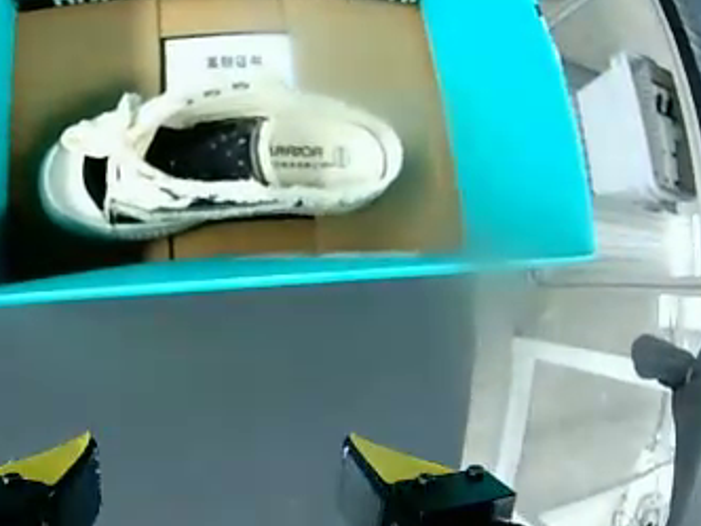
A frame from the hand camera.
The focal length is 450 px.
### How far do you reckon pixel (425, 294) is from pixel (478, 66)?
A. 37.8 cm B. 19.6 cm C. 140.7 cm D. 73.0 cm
B. 19.6 cm

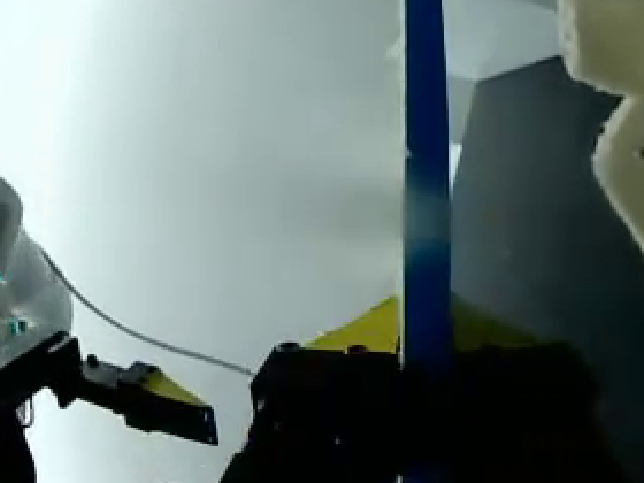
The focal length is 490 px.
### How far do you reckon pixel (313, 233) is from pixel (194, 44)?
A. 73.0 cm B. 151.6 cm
A. 73.0 cm

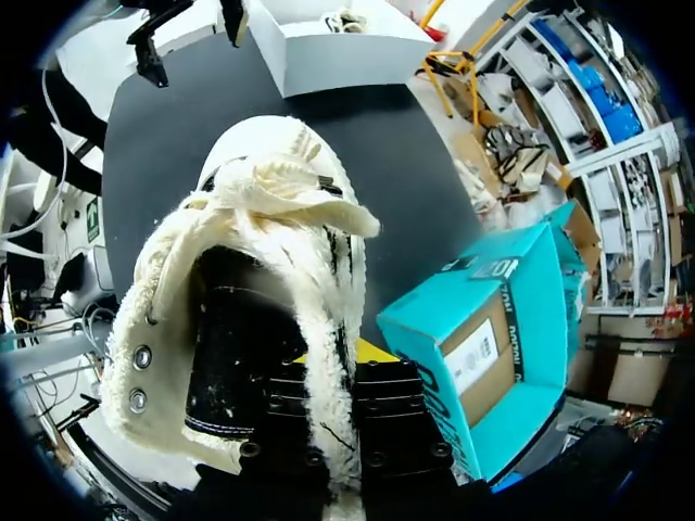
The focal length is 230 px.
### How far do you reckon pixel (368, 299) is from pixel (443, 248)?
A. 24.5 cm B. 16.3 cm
B. 16.3 cm

